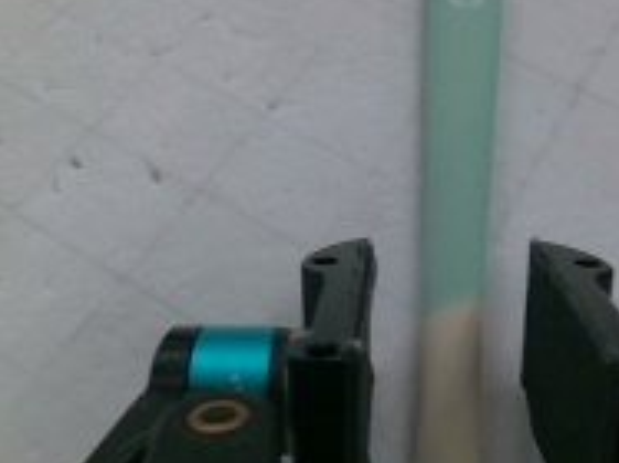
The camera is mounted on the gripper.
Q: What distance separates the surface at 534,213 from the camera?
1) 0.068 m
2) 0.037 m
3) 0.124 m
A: 3)
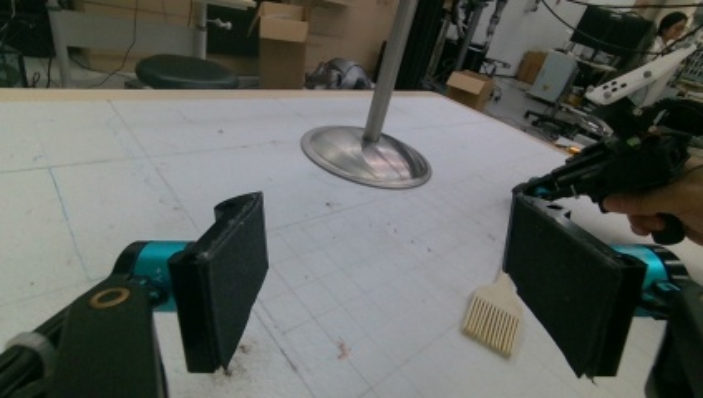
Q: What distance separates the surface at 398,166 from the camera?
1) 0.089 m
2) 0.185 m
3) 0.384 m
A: 3)
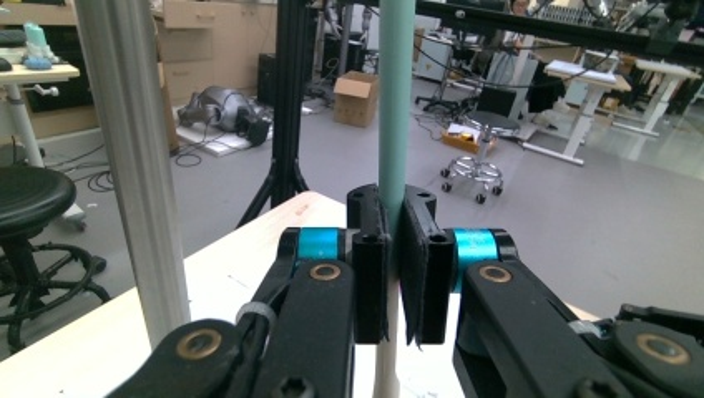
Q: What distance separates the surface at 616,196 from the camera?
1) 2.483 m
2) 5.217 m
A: 1)
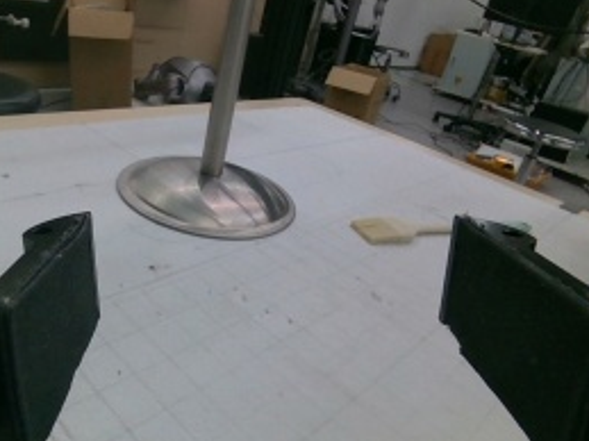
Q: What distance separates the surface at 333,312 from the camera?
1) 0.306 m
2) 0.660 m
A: 1)
